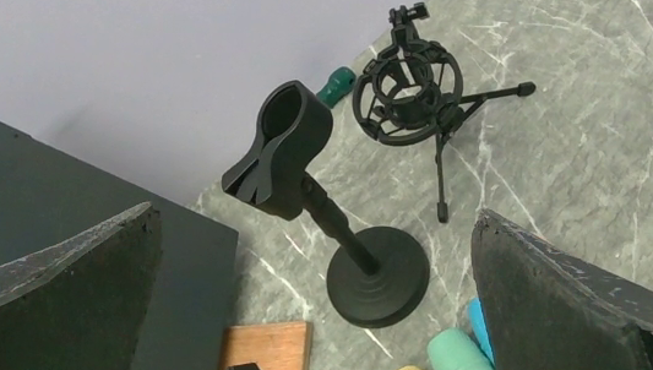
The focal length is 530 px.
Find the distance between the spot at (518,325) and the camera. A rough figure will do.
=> 115 millimetres from the camera.
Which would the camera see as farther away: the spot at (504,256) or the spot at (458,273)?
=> Looks like the spot at (458,273).
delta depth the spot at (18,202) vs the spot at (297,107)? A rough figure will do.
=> Something like 79 millimetres.
